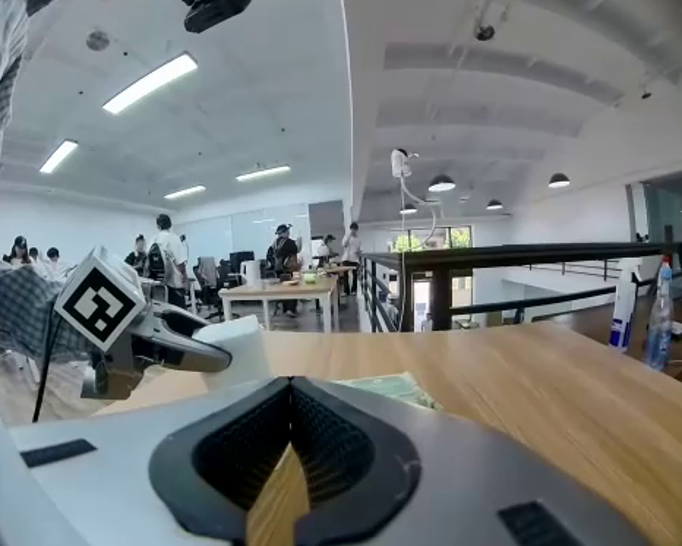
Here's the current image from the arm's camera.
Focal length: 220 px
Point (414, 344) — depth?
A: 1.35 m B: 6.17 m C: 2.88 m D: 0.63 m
D
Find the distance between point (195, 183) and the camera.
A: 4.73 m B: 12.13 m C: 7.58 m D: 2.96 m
A
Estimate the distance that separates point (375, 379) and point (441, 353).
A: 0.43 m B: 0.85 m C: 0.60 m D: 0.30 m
D
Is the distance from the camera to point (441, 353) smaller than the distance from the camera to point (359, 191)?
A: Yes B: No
A
